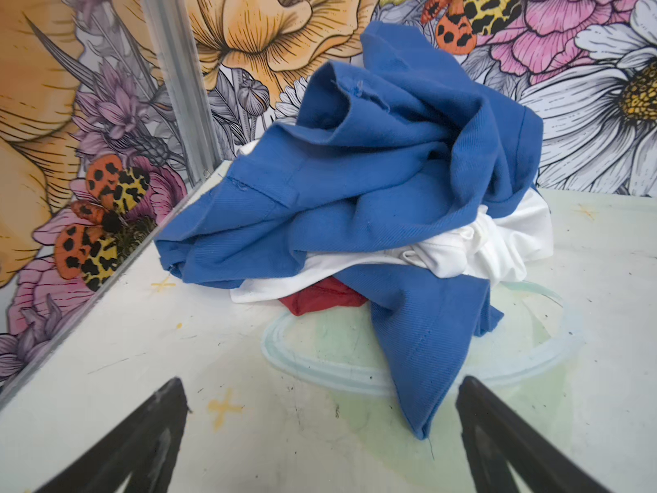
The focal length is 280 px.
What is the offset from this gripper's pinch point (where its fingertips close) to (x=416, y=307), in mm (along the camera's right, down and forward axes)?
(58, -13, 80)

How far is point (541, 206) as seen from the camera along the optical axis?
30.3cm

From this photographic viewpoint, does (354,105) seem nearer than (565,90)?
Yes

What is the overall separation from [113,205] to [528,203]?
0.475 m

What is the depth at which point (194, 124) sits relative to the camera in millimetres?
425

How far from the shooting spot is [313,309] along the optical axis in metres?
0.236

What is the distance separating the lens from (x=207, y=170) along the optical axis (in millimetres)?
474

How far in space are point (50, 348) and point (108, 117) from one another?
9.20 inches

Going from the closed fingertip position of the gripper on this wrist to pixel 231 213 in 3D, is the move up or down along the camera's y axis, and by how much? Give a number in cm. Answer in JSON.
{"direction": "up", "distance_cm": 6.9}

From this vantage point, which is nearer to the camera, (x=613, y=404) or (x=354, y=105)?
(x=354, y=105)

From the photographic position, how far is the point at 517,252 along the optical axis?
0.833 feet

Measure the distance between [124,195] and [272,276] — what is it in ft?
0.826

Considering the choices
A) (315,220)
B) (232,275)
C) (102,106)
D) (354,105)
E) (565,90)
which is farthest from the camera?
(565,90)

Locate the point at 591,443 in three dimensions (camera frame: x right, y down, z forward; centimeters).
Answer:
(16.9, 11.7, 18.4)

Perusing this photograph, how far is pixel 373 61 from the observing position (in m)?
0.245

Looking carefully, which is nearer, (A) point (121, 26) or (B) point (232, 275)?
(B) point (232, 275)

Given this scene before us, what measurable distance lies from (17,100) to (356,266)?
308 mm

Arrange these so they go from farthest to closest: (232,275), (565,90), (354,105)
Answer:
(565,90), (232,275), (354,105)

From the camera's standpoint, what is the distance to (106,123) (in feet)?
0.988

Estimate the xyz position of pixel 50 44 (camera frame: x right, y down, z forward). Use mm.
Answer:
(-251, -170, 241)

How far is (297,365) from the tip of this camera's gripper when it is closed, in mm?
127

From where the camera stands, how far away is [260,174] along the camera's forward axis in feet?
0.600

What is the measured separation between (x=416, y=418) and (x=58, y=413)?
237 mm

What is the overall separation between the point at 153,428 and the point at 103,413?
0.534 ft

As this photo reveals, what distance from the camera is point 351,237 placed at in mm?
182

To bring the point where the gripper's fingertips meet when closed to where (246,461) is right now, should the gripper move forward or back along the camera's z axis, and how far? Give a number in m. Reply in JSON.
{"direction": "forward", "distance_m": 0.077}

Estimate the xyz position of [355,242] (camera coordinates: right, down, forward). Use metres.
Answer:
(0.018, -0.003, 0.181)
